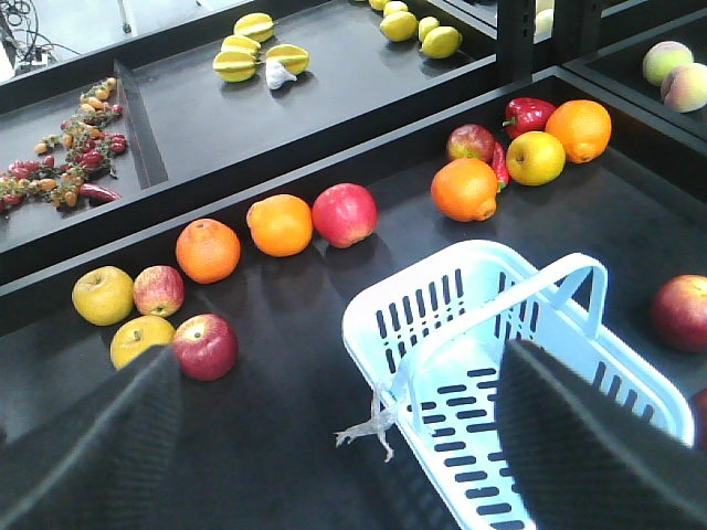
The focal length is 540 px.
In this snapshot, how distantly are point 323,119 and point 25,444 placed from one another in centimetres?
104.1

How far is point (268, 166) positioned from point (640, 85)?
671mm

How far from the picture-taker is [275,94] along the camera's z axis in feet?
3.929

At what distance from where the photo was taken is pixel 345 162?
866mm

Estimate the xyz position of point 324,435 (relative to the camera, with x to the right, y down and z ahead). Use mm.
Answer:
(-19, 217, 610)

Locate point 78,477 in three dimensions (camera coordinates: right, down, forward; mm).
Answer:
(-36, 32, 75)

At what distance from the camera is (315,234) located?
2.793 ft

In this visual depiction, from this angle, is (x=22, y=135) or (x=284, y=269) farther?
(x=22, y=135)

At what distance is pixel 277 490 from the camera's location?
574 mm

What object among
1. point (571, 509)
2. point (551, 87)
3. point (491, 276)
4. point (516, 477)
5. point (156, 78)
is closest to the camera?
point (571, 509)

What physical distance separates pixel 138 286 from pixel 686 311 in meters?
0.658

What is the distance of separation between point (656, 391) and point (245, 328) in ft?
1.595

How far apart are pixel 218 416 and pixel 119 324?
9.34 inches

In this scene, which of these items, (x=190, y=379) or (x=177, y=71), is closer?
(x=190, y=379)

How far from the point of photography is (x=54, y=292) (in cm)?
80.7

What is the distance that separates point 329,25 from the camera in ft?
4.612

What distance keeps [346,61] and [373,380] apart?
0.946 m

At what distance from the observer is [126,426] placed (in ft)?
0.298

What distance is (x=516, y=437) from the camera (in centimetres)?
10.9

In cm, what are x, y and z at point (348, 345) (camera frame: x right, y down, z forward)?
(0.7, 9.8, 51.5)

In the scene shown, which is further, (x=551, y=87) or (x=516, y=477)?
(x=551, y=87)

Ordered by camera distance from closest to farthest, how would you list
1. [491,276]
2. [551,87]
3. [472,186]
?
[491,276] → [472,186] → [551,87]

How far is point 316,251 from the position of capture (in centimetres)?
82.7
